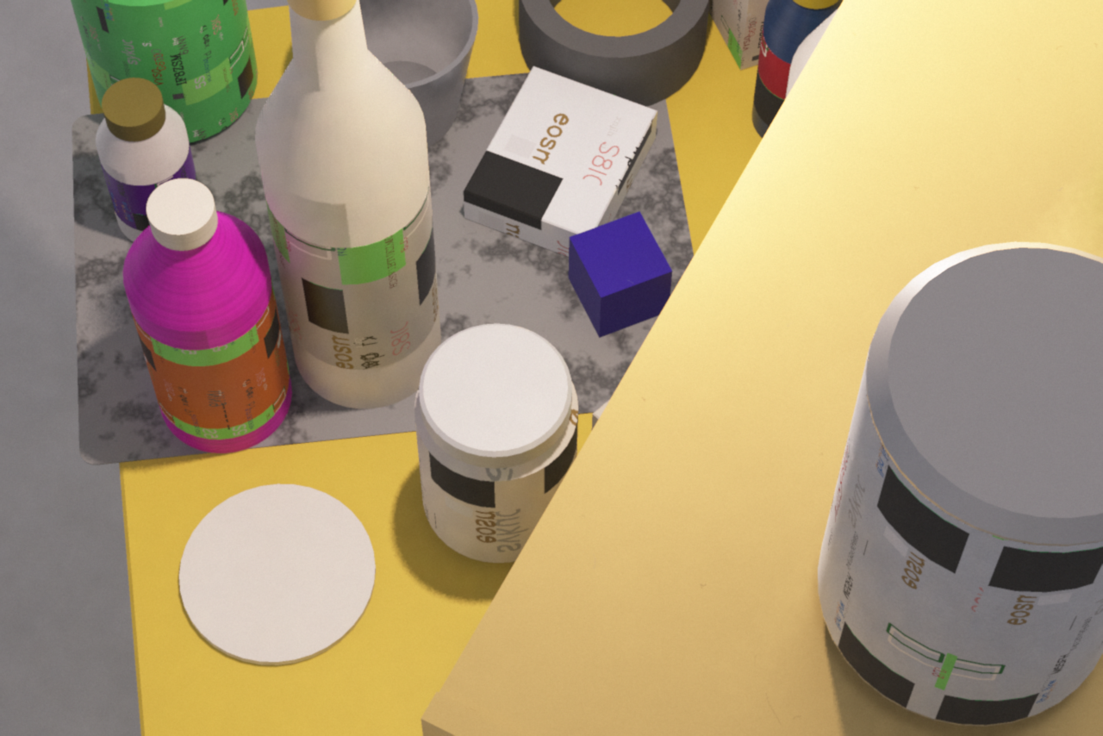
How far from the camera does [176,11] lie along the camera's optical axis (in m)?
1.160

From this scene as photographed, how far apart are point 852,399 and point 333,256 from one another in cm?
47.8

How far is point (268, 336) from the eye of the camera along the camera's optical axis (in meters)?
1.105

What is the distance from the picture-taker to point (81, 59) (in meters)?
2.133

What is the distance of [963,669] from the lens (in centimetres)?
53.7

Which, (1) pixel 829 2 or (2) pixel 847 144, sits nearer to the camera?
(2) pixel 847 144

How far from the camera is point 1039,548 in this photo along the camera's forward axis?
0.479 m

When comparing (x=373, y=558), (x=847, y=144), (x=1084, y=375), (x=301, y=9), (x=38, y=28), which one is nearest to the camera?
(x=1084, y=375)

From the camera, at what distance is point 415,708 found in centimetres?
109.9

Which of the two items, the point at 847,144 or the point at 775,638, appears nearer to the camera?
the point at 775,638

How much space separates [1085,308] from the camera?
19.71 inches

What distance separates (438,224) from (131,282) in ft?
0.709

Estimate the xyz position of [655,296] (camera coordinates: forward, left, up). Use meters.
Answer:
(1.188, -0.053, 0.037)

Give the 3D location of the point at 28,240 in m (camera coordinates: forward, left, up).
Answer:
(2.034, 0.458, 0.112)

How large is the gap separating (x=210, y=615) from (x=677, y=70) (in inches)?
15.41

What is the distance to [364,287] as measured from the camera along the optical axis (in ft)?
3.540
